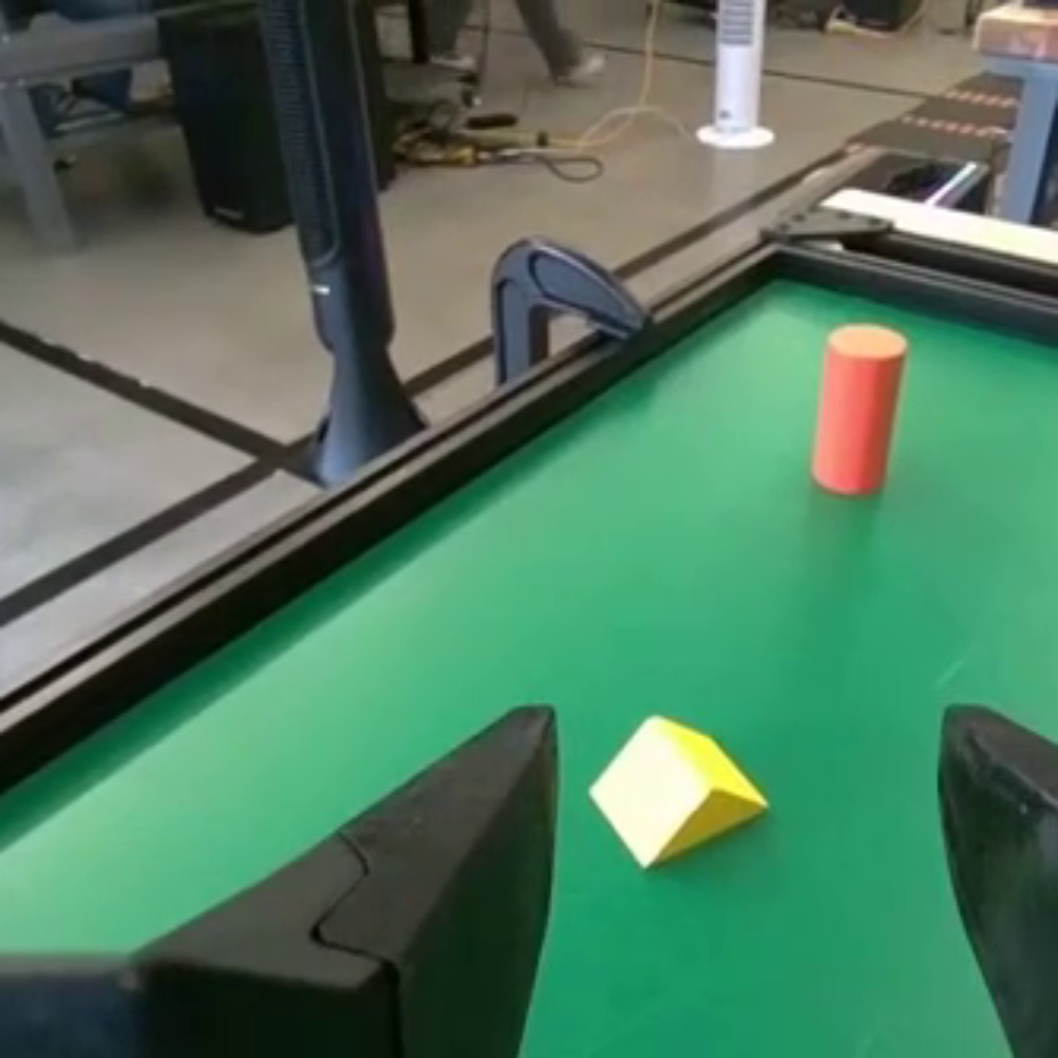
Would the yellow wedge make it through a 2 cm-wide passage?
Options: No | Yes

No

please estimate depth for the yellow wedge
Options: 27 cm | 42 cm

27 cm

